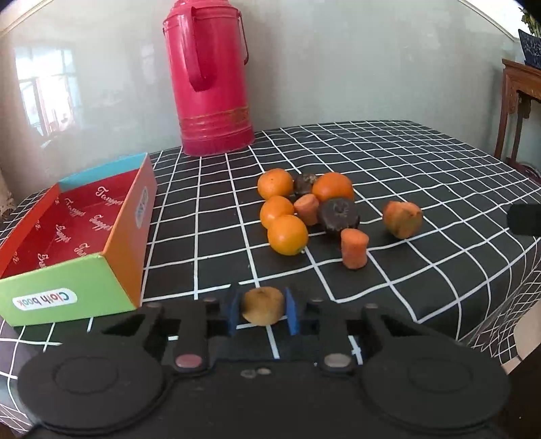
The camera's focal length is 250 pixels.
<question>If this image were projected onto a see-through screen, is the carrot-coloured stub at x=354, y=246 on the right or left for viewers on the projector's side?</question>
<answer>Right</answer>
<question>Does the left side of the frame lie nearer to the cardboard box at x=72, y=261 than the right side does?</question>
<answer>Yes</answer>
